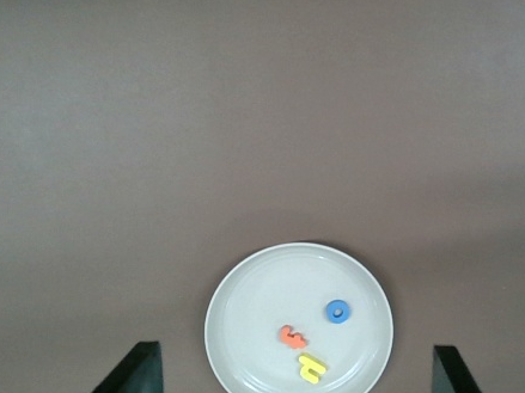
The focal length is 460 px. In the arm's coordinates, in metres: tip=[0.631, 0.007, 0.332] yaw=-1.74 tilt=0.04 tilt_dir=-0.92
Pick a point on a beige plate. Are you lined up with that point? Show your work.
Beige plate: at (246, 312)
Going straight down, the gripper lands at: (309, 216)
Offset right in the picture ≈ -0.070 m
Offset up in the picture ≈ -0.103 m
Picture right, in the arm's axes = (cos(yaw), sin(yaw)) = (cos(-1.74), sin(-1.74)) = (-0.168, -0.986)
Picture up, in the arm's axes = (-sin(yaw), cos(yaw)) = (0.986, -0.168)
Move = offset right · picture right + offset up · picture up = -0.070 · (-0.168, -0.986) + (-0.103) · (0.986, -0.168) = (-0.090, 0.086) m
Target = tip + move = (0.631, 0.007) + (-0.090, 0.086) = (0.541, 0.093) m
Length of the move = √((-0.090)² + 0.086²) = 0.124 m
Lined up (within 0.02 m)? 0.124 ≥ 0.02, so no
